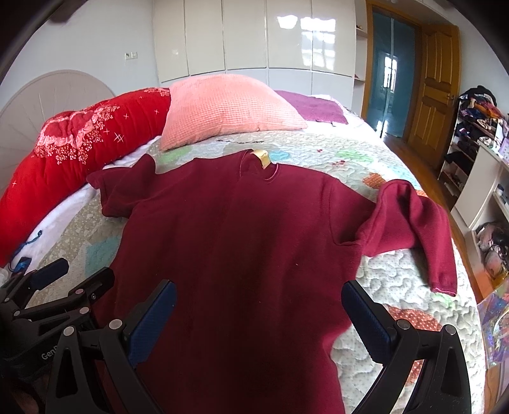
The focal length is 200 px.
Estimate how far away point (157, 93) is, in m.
0.55
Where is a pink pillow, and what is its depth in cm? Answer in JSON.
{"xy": [226, 111], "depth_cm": 43.9}
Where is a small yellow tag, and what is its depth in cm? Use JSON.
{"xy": [262, 157], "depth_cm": 31.1}
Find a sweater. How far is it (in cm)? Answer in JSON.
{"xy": [248, 241], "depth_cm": 21.7}
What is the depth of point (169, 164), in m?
0.40
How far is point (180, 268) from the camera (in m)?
0.19
